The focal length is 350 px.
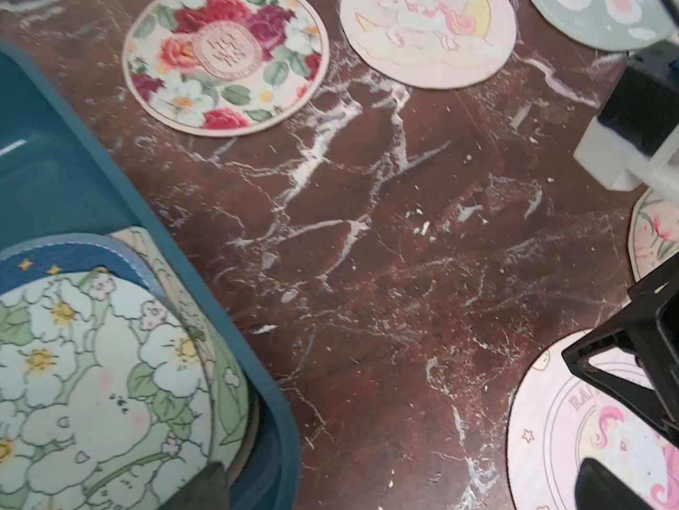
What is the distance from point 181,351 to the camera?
0.760ft

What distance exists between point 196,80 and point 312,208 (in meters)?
0.157

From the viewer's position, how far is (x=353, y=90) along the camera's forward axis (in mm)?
337

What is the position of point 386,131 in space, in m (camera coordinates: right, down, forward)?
(0.045, -0.103, 0.318)

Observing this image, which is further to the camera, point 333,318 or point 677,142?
point 333,318

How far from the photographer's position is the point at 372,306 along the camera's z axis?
26.4 centimetres

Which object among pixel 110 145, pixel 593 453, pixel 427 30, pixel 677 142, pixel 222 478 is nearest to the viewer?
pixel 222 478

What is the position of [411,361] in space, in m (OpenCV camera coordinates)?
(0.054, 0.073, 0.247)

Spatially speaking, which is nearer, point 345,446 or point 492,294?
point 345,446

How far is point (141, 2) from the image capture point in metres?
0.385

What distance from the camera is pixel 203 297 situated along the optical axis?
0.659ft

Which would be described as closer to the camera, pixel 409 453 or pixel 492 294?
pixel 409 453

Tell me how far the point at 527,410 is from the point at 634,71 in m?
0.200

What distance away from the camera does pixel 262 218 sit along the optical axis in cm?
29.6

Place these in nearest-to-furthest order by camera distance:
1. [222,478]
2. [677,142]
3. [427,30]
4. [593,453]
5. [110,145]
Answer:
1. [222,478]
2. [677,142]
3. [593,453]
4. [110,145]
5. [427,30]

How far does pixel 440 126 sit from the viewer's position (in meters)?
0.316

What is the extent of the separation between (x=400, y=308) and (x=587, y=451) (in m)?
0.161

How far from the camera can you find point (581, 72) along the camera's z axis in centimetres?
32.9

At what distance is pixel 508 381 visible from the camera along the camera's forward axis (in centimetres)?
23.6

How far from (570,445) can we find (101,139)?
0.425 metres

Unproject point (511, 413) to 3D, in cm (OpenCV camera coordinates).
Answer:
(12.1, 10.5, 22.7)

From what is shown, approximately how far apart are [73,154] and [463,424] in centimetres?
35.2

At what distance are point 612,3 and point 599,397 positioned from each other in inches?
15.69
